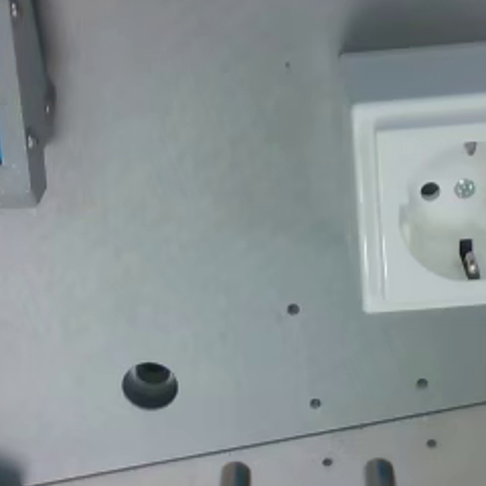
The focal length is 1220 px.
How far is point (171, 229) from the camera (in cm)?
38.0
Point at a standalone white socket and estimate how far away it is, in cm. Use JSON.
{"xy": [470, 132], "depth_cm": 31.2}
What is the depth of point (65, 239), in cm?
38.1
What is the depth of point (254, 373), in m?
0.405
